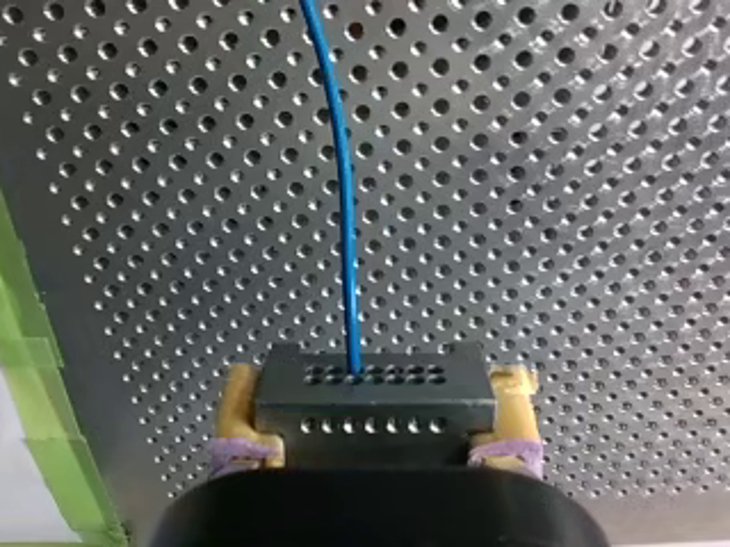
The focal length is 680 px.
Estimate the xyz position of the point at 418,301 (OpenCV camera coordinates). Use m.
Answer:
(0.033, 0.017, 0.418)

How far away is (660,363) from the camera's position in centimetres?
44.2

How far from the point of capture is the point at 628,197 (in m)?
0.38

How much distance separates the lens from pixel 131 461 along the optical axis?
1.648 ft

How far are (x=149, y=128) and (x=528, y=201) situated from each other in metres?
0.20

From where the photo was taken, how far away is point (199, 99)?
1.148 ft

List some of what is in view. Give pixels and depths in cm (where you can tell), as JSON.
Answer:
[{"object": "connector", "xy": [372, 422], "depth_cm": 11.4}, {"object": "blue cable", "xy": [345, 174]}, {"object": "perforated tabletop", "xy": [587, 229], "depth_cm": 39.1}]

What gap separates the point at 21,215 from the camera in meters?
0.39

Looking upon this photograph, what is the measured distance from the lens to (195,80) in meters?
0.35

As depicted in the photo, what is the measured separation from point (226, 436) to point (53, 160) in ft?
1.00

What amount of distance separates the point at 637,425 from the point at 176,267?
12.80 inches

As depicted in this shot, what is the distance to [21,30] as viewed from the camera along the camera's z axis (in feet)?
1.09

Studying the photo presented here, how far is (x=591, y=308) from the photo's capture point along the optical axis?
16.44 inches

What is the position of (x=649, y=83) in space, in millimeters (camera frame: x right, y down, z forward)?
(141, -94, 344)

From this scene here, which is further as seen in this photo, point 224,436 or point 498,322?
point 498,322

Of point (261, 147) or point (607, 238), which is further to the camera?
point (607, 238)

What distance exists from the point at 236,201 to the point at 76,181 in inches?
3.38

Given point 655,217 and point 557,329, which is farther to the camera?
point 557,329
